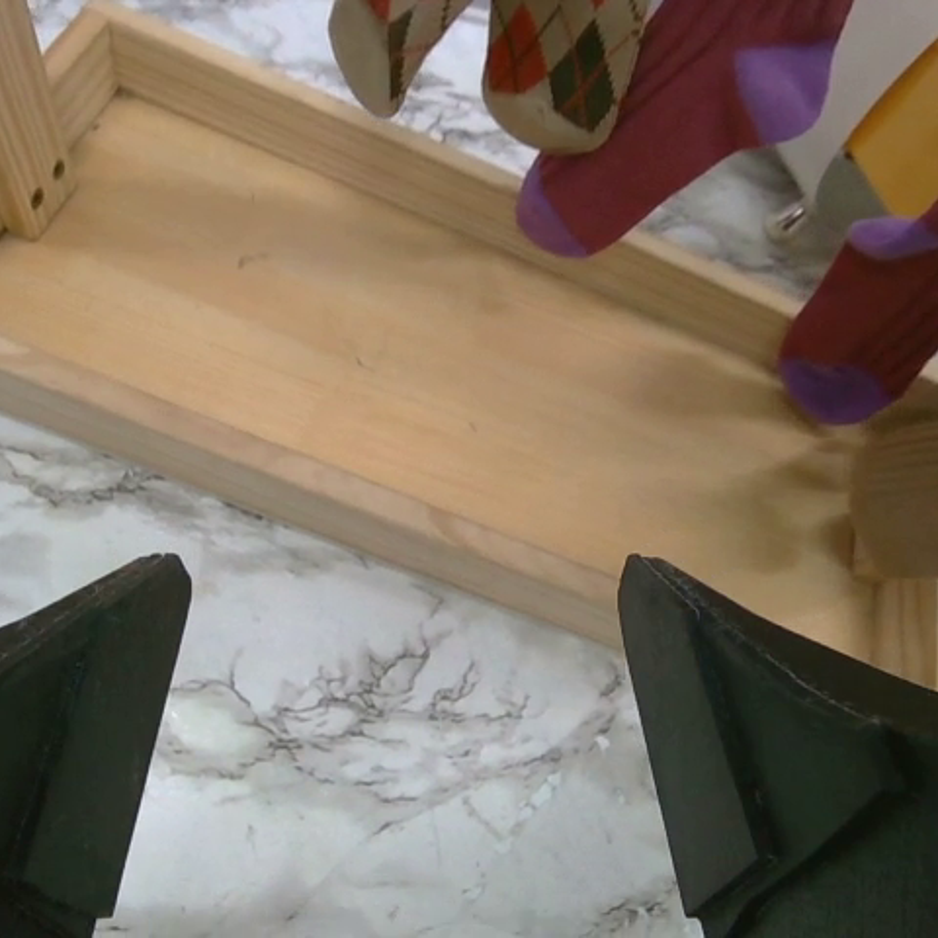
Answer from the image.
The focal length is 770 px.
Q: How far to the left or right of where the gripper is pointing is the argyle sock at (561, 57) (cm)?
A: 6.6 cm to the right
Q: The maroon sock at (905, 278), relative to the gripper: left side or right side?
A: right
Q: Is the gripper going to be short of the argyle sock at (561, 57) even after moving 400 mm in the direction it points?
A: no
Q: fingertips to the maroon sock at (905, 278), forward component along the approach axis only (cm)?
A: about 23.1 cm
